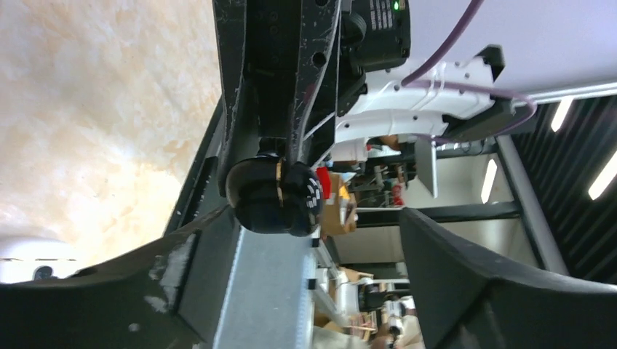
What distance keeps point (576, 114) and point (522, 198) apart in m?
1.337

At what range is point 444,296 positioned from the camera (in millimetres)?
93

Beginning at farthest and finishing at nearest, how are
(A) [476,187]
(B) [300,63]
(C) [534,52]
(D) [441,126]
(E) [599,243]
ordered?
1. (A) [476,187]
2. (E) [599,243]
3. (C) [534,52]
4. (D) [441,126]
5. (B) [300,63]

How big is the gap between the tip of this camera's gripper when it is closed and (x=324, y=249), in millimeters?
850

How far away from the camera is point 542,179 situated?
13.079 feet

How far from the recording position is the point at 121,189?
1.012 feet

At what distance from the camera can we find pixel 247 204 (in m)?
0.157

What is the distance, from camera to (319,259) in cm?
97.7

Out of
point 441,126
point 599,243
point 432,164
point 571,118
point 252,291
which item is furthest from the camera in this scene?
point 571,118

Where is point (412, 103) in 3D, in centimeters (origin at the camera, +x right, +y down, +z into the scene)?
(12.1, -8.7, 38.5)

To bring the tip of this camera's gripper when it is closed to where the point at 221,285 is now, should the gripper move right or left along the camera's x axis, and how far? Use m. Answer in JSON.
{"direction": "left", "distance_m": 0.038}

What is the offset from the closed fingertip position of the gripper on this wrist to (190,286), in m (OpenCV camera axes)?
(-0.037, 0.015, -0.054)

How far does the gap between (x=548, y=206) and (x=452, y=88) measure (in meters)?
4.518

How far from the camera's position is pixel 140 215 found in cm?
32.8

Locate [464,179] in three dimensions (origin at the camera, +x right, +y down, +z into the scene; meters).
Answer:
(2.474, 0.076, 5.134)

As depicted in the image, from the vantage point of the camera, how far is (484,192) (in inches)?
193.23

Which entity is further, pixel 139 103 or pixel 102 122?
pixel 139 103

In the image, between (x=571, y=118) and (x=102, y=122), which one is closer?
(x=102, y=122)

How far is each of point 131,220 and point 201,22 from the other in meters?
0.322

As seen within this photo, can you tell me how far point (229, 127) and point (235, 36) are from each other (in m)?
0.055

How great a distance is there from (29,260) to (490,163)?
5782mm

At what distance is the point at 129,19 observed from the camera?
1.108 feet

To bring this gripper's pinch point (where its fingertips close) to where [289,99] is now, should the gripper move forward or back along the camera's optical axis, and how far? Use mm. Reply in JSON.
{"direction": "forward", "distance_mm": 65}

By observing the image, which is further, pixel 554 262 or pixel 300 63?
pixel 554 262

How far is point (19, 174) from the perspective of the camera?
0.733 ft

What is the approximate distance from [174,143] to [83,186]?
0.134 m

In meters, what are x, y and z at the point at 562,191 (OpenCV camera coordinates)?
(2.878, 0.197, 3.601)
